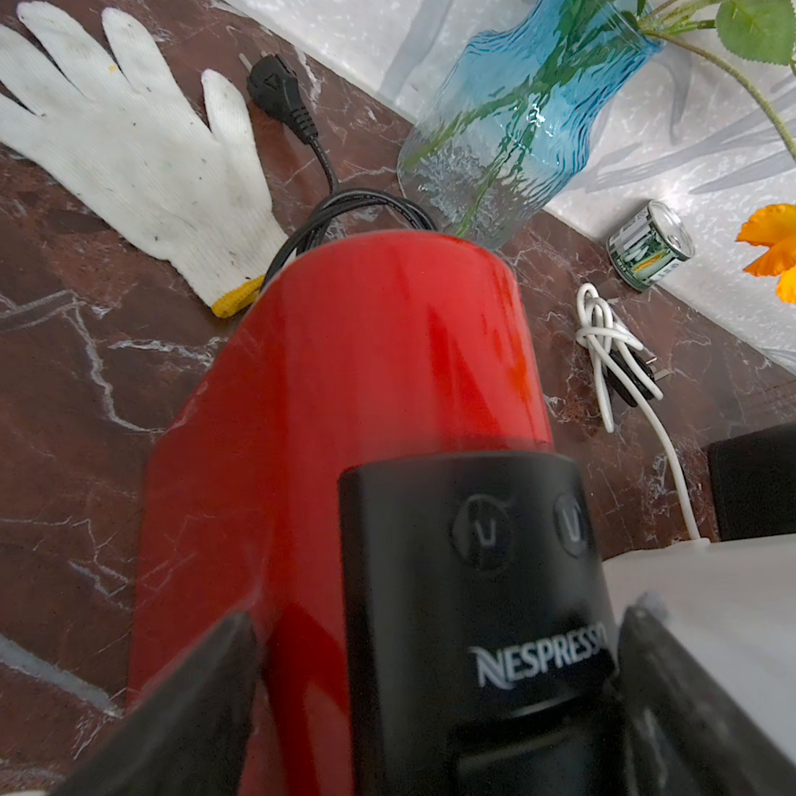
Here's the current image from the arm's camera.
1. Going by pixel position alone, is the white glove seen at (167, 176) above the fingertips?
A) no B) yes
B
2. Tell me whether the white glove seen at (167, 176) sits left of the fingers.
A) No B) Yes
B
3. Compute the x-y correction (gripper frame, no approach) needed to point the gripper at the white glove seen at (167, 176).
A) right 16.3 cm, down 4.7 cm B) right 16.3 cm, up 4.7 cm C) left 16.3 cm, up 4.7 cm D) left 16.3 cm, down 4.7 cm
C
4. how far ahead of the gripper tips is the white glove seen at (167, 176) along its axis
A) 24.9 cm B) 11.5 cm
A
